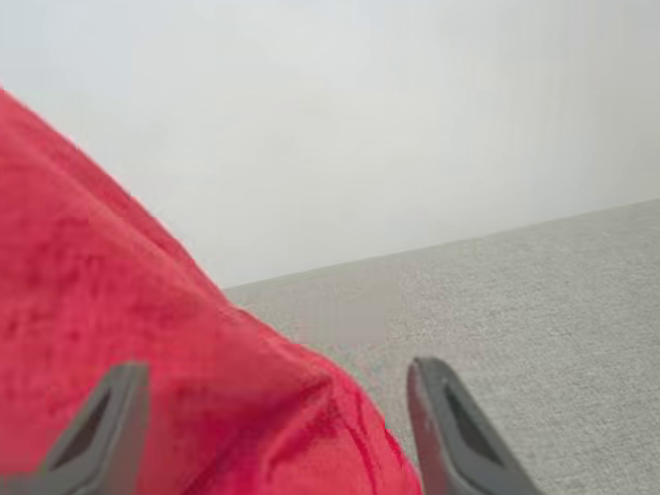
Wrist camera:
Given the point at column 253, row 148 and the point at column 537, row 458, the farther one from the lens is the point at column 253, row 148.
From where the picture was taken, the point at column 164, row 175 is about 63.8 centimetres away.
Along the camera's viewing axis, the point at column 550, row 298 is 37.3 centimetres out.
